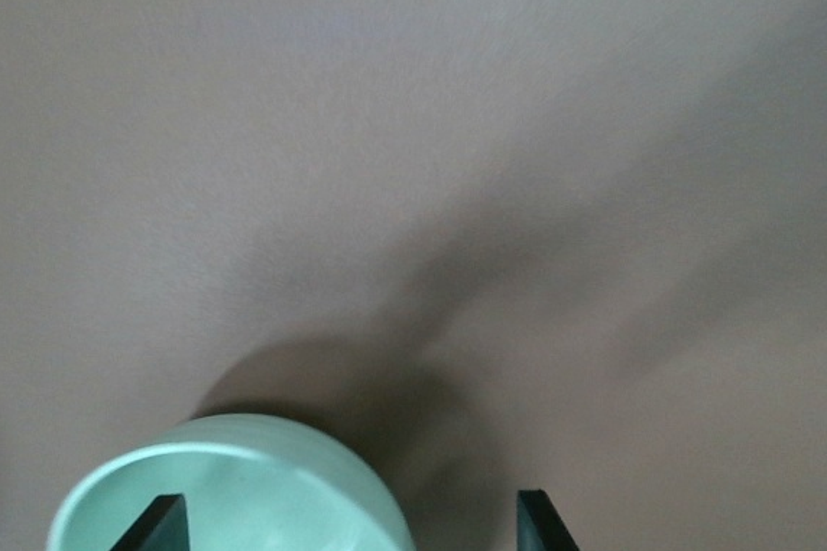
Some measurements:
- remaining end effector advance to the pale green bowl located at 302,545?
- 74 millimeters
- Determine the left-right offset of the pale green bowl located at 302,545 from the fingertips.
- 27 millimeters left
